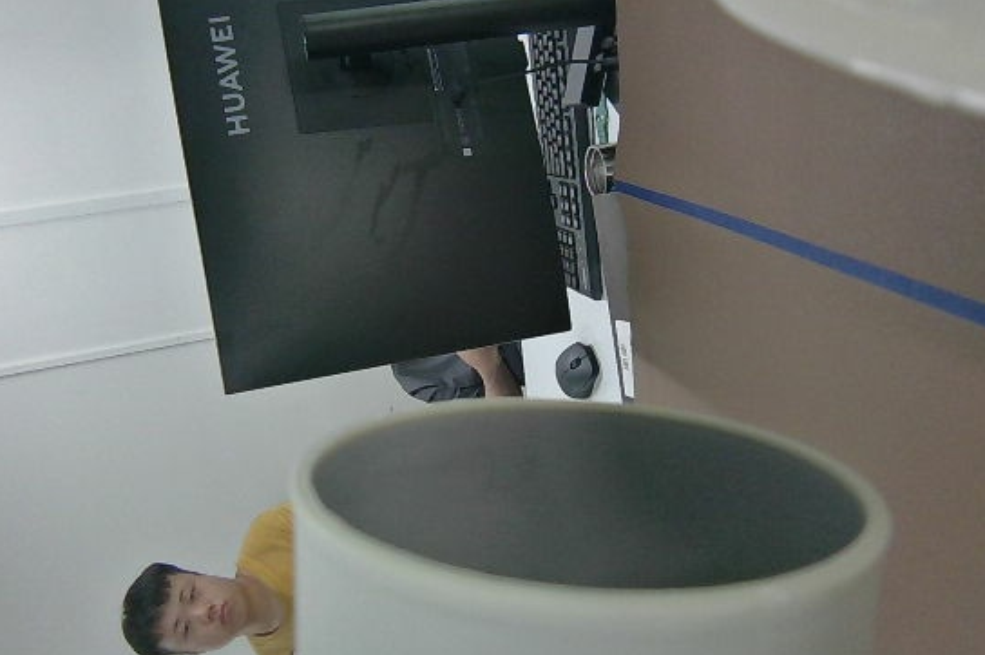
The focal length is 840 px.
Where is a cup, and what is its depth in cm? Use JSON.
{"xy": [576, 550], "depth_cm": 15.1}
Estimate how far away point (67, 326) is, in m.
2.437
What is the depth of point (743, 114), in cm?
50.6
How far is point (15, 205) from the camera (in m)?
2.319
